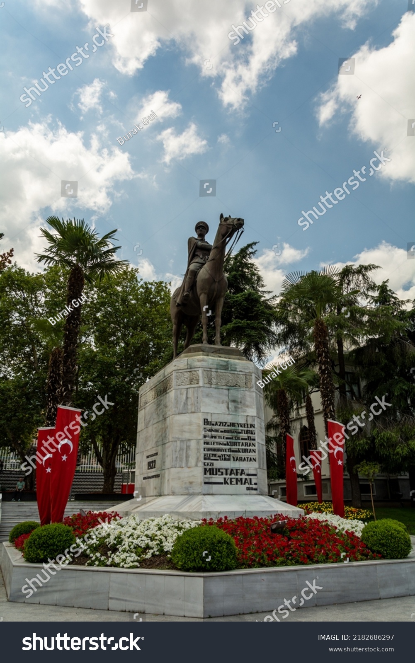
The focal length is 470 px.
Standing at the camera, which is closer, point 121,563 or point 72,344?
point 121,563

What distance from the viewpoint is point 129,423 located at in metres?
32.9

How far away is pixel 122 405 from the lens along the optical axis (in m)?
32.2

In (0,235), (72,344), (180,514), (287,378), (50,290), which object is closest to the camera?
(180,514)

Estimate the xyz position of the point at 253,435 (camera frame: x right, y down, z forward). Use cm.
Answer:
(111, 252, 1146)

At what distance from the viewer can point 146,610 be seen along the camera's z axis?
22.2ft

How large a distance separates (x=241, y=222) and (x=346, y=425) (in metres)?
20.3

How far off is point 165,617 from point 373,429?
24.7 m

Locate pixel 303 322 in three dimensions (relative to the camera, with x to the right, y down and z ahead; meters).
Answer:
(5.88, -0.55, 29.05)

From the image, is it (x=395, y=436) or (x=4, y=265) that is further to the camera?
(x=4, y=265)

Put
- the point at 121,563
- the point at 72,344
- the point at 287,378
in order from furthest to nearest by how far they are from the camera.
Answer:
the point at 287,378 → the point at 72,344 → the point at 121,563

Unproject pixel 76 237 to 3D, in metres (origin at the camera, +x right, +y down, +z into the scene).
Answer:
(-4.90, -3.54, 17.83)

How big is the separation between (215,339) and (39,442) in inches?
204

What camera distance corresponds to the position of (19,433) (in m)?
32.6

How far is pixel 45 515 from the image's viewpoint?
1052 centimetres

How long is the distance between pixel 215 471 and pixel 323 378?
1162 centimetres

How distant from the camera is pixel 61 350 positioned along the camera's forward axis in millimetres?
18859

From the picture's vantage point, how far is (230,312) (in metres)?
31.1

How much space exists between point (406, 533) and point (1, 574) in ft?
29.6

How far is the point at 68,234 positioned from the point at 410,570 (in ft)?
49.6

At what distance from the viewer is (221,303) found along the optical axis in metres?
13.0

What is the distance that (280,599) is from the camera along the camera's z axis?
6938 mm

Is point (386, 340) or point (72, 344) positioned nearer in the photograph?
point (72, 344)
